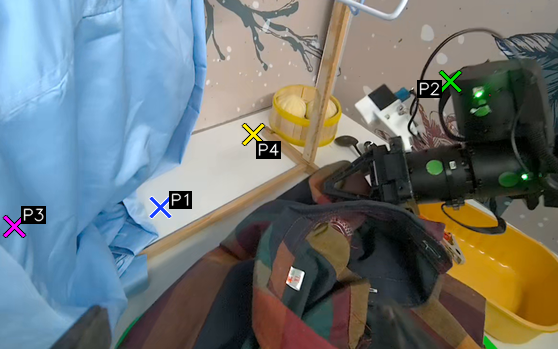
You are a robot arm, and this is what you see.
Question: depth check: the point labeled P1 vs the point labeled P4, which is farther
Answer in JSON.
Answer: {"value": "point labeled P4"}

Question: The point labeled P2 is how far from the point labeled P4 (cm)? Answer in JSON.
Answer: {"value_cm": 48.9}

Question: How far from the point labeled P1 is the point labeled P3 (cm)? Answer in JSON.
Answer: {"value_cm": 40.3}

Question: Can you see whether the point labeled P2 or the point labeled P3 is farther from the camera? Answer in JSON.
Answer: {"value": "point labeled P2"}

